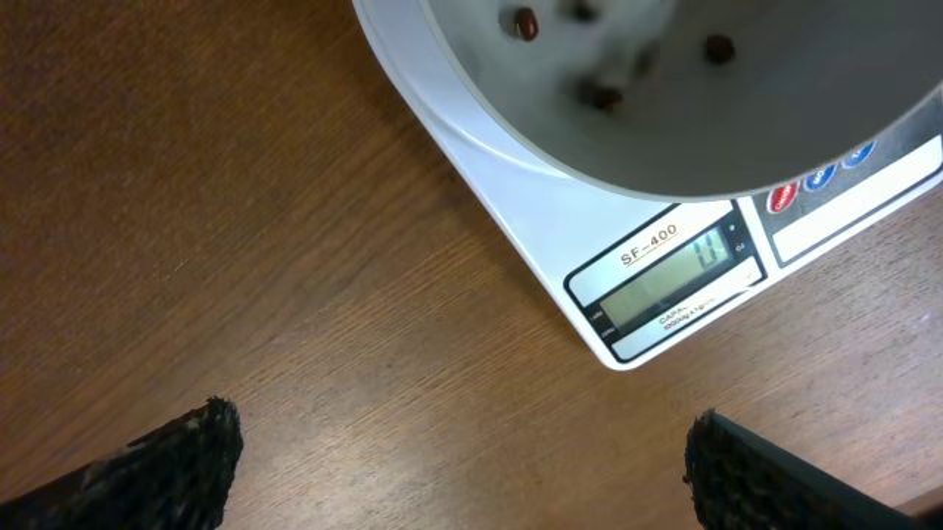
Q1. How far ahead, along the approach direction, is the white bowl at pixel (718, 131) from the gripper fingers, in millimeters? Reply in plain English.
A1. The axial distance from the jaws to the white bowl at pixel (718, 131) is 51 millimeters.

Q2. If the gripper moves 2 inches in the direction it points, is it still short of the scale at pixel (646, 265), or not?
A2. Yes.

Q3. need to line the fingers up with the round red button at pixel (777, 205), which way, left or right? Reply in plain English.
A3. The lateral correction needed for the round red button at pixel (777, 205) is to the right.

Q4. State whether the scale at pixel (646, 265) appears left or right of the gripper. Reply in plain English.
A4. To reach the scale at pixel (646, 265), the hand has to go right.

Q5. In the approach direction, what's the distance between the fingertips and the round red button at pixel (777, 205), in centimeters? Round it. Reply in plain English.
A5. The fingertips would come level with the round red button at pixel (777, 205) after a forward move of 10 centimeters.

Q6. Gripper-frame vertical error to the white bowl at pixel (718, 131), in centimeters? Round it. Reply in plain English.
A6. The up/down move of the end effector in its own frame that lines it up with the white bowl at pixel (718, 131) is 5 centimeters up.

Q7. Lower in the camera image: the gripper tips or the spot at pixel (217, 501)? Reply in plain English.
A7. In the camera image, the spot at pixel (217, 501) appears lower than the gripper tips.

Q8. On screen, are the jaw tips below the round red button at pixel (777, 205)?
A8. Yes.

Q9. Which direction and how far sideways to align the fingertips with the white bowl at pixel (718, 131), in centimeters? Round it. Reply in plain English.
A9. The left/right gap between the gripper fingers and the white bowl at pixel (718, 131) measures 6 centimeters to the right.

